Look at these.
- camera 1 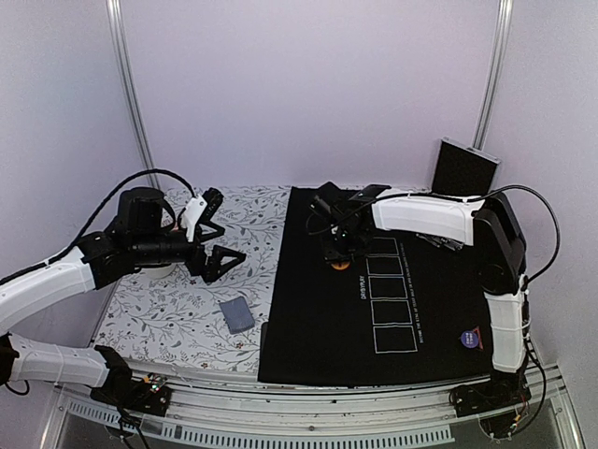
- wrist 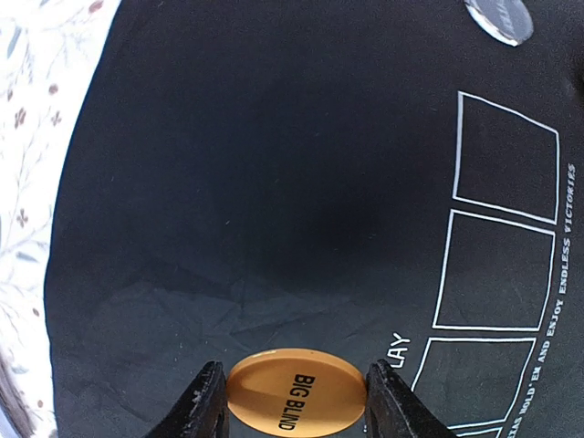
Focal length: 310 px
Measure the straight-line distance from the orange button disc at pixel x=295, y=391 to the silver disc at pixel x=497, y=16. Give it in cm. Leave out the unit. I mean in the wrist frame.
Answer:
27.3
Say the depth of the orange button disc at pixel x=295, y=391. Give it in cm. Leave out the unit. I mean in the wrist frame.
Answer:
8.6
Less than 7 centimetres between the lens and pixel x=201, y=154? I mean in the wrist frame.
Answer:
no
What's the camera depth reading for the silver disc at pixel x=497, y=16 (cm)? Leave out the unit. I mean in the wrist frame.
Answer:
16.9
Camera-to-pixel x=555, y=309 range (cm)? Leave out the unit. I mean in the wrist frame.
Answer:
16.6
